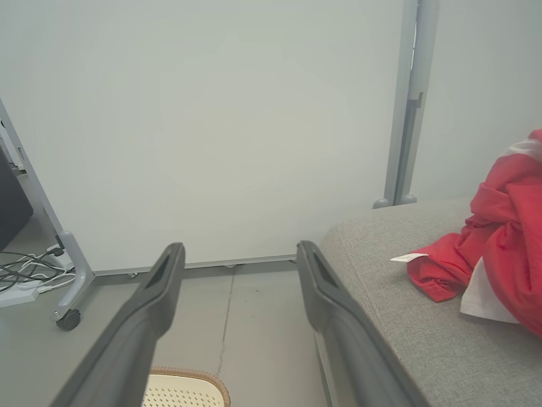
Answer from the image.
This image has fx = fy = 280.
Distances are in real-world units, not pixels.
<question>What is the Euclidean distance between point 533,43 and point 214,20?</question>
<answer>702 millimetres.</answer>
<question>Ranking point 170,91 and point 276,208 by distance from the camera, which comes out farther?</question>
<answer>Point 276,208.</answer>
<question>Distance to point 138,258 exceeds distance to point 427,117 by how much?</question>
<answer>114 millimetres.</answer>
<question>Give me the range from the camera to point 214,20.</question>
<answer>610 millimetres.</answer>
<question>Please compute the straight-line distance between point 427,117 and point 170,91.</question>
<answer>632 millimetres.</answer>
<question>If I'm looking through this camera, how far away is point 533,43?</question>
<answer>668 millimetres.</answer>
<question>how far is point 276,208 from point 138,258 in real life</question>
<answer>480 millimetres.</answer>
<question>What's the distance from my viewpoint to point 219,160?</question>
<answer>739 millimetres.</answer>
